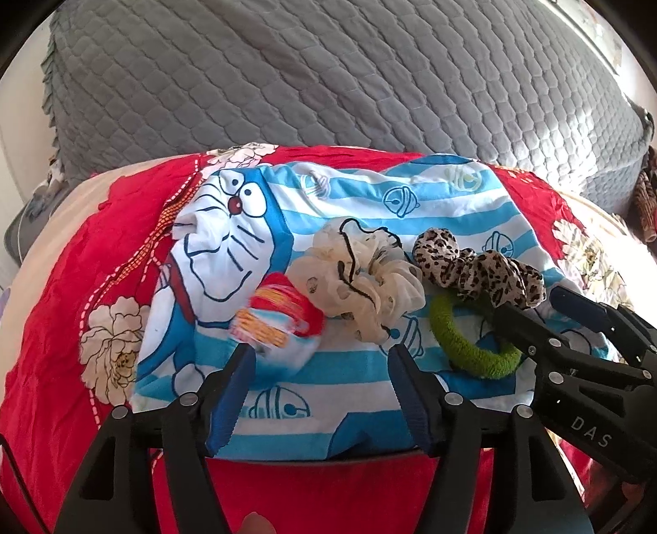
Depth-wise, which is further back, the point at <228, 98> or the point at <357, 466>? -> Farther: the point at <228, 98>
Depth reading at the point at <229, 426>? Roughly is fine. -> Maybe 8cm.
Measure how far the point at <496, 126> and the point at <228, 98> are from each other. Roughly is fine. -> I get 53cm.
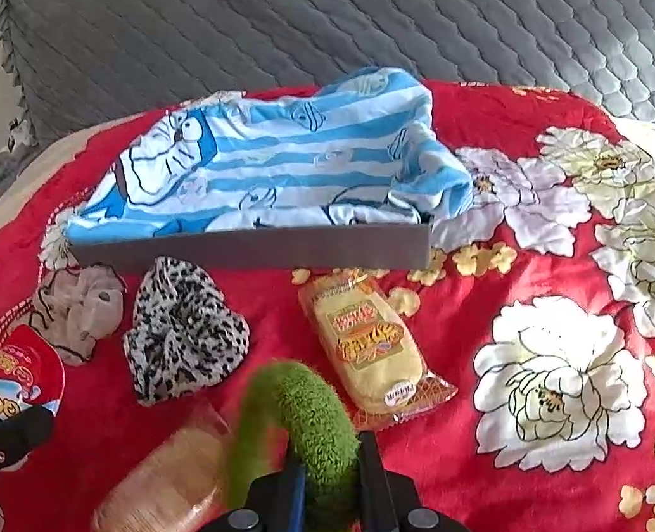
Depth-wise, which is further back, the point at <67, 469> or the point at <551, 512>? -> Farther: the point at <67, 469>
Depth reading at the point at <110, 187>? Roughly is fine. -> Maybe 34cm.
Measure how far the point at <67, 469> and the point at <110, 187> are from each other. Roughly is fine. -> I get 26cm.
